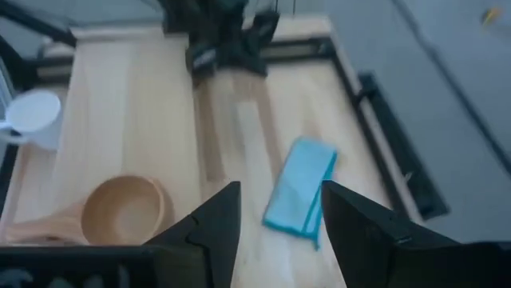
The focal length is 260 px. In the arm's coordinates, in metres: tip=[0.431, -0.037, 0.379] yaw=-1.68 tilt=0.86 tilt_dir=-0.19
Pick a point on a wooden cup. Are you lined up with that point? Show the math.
Wooden cup: pixel (123, 214)
Spot straight below the gripper: (240, 264)
Gap right in the image ≈ -0.149 m
Gap up in the image ≈ 0.038 m
Image right, in the arm's axes = (cos(yaw), sin(yaw)) = (cos(-1.68), sin(-1.68)) = (-0.109, -0.994)
Image up, in the arm's axes = (-sin(yaw), cos(yaw)) = (0.994, -0.109)
Move = gap right × image right + gap up × image up = -0.149 × (-0.109, -0.994) + 0.038 × (0.994, -0.109) = (0.054, 0.144) m
New position = tip + move = (0.431, -0.037) + (0.054, 0.144) = (0.485, 0.107) m
Length of the move = √(0.054² + 0.144²) = 0.154 m
Lined up (within 0.02 m)? 0.154 ≥ 0.02, so no
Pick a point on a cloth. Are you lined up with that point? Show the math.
Cloth: pixel (293, 213)
Spot straight below the gripper: (240, 264)
Gap right in the image ≈ 0.095 m
Gap up in the image ≈ 0.088 m
Image right, in the arm's axes = (cos(yaw), sin(yaw)) = (cos(-1.68), sin(-1.68)) = (-0.109, -0.994)
Image up, in the arm's axes = (-sin(yaw), cos(yaw)) = (0.994, -0.109)
Move = gap right × image right + gap up × image up = 0.095 × (-0.109, -0.994) + 0.088 × (0.994, -0.109) = (0.077, -0.104) m
New position = tip + move = (0.431, -0.037) + (0.077, -0.104) = (0.508, -0.141) m
Length of the move = √(0.077² + (-0.104)²) = 0.129 m
Lined up (within 0.02 m)? 0.129 ≥ 0.02, so no
